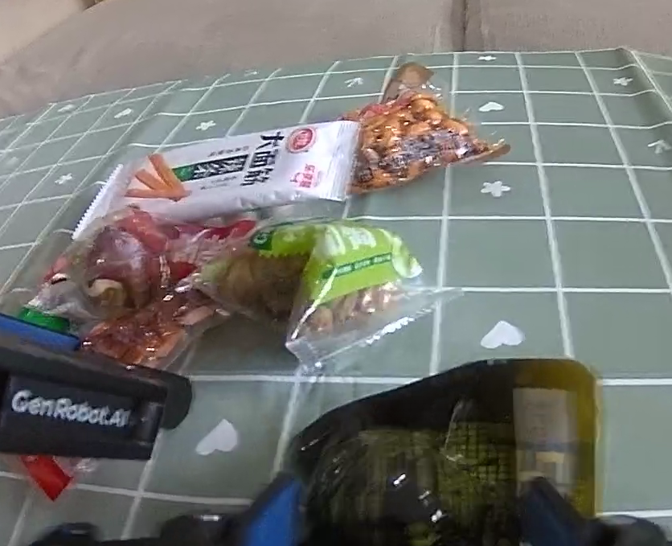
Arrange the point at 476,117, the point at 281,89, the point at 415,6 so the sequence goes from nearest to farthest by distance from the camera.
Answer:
the point at 476,117, the point at 281,89, the point at 415,6

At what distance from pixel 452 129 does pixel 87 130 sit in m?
0.309

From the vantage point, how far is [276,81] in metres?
0.447

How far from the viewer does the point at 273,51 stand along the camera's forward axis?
0.521 meters

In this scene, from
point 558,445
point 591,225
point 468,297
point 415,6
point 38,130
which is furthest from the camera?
point 415,6

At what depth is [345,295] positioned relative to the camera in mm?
190

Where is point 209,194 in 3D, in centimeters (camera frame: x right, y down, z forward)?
(-5.7, -3.6, 26.3)

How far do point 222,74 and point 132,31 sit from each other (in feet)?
0.791

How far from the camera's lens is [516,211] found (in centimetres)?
26.7

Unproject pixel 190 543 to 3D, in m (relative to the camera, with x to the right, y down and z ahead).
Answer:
(-0.023, 0.040, 0.082)

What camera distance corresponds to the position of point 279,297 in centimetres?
20.0

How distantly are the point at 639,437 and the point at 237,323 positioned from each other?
0.155m

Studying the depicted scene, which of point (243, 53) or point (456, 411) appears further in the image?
point (243, 53)

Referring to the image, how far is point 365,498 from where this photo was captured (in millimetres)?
130

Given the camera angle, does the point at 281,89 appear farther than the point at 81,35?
No

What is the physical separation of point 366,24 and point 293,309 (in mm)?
432

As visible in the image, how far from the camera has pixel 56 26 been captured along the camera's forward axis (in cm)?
91.7

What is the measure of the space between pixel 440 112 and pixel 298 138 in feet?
0.245

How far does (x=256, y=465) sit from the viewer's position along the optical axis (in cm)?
18.4

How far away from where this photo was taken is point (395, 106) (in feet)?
1.019

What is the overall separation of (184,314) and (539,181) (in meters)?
0.179

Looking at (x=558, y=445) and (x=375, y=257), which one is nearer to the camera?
(x=558, y=445)

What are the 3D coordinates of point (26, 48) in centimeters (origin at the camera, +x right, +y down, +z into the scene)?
(-48.6, -35.7, 80.3)
